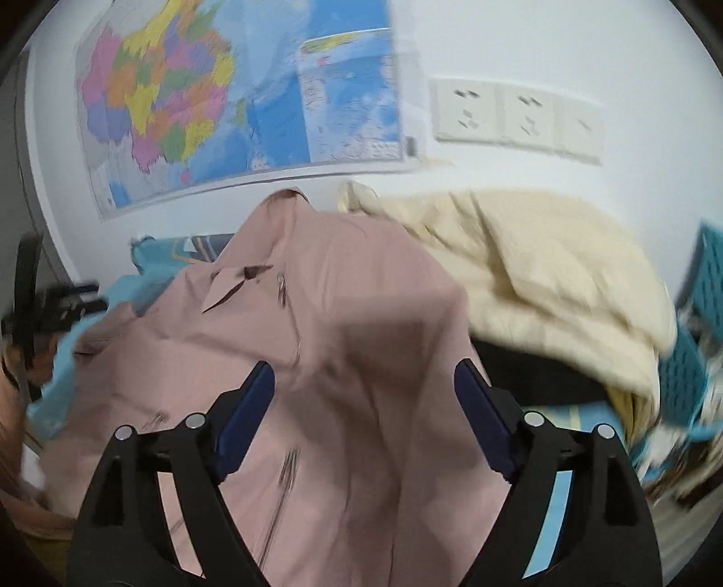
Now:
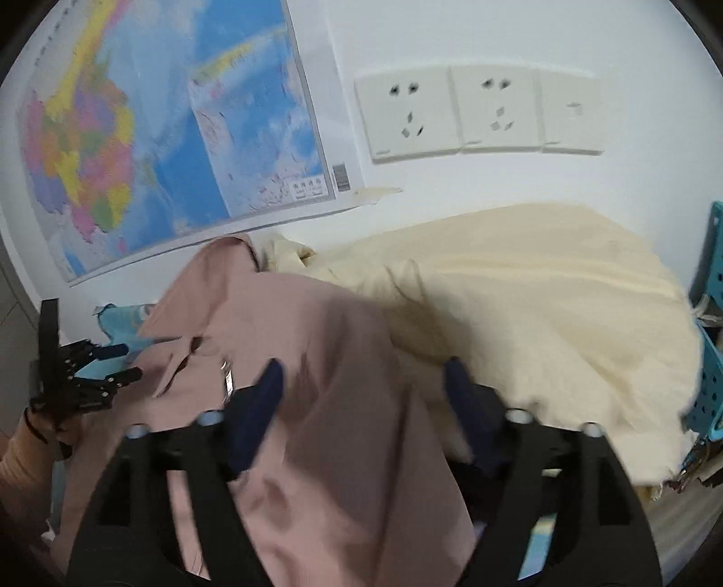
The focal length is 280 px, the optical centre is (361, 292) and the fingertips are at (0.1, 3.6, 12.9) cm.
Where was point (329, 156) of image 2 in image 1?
[404, 130]
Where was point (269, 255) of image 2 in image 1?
[340, 197]
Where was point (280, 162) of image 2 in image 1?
[366, 126]
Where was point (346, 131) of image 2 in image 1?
[420, 114]
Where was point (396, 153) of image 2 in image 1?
[452, 136]
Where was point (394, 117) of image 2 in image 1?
[455, 111]
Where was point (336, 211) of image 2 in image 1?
[402, 171]
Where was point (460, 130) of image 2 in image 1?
[500, 129]
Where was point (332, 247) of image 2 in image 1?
[395, 198]
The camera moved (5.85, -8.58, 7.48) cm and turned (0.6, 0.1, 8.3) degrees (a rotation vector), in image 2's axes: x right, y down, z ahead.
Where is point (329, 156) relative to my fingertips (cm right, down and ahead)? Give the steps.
In image 1: (404, 130)
Lens distortion: too large to triangulate
Estimated depth ≈ 26.0 cm
Right of the camera ≈ -3.2 cm
Down from the camera ≈ -13.8 cm
Offset = (right, down, depth) - fingertips = (-3.2, -13.8, 26.0) - (0.1, 3.6, 12.9) = (-3.3, -17.4, 13.1) cm
Between the fingers? no
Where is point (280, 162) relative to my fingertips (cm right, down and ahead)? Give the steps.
In image 1: (366, 126)
Lens distortion: too large to triangulate
Estimated depth ≈ 26.7 cm
Right of the camera ≈ -8.5 cm
Down from the camera ≈ -13.9 cm
Offset = (right, down, depth) - fingertips = (-8.5, -13.9, 26.7) - (0.1, 3.6, 12.9) = (-8.6, -17.5, 13.8) cm
Between the fingers? no
